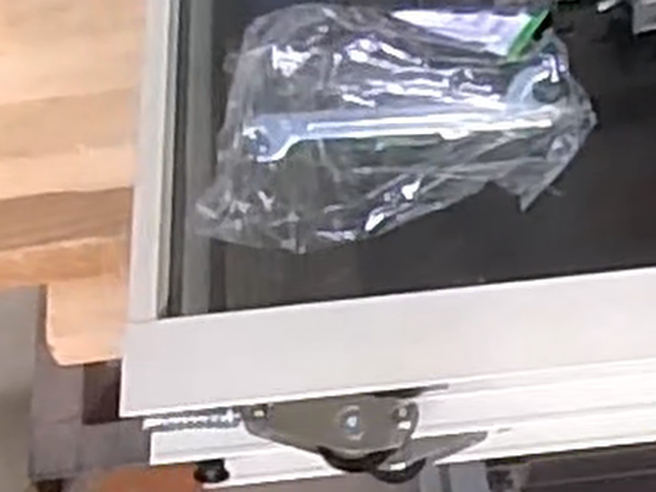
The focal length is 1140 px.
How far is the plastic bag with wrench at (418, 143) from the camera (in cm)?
39.9
